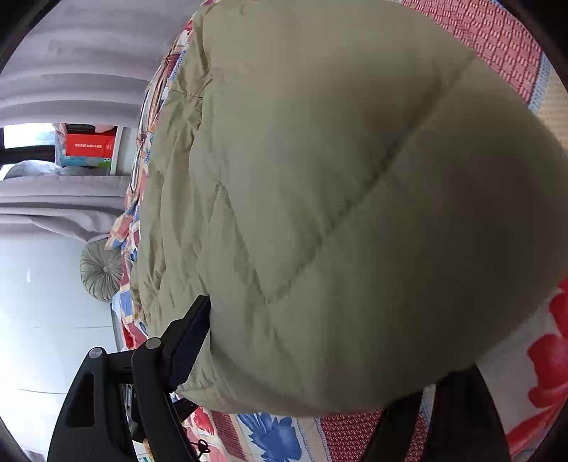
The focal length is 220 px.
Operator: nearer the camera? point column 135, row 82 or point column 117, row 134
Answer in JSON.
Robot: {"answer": "point column 135, row 82"}
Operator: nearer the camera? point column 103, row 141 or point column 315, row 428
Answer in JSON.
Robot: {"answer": "point column 315, row 428"}
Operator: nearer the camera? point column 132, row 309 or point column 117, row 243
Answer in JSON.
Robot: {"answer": "point column 132, row 309"}
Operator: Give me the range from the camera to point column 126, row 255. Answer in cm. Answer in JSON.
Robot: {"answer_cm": 76.2}
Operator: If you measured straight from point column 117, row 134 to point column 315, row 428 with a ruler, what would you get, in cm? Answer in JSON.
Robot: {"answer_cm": 127.0}
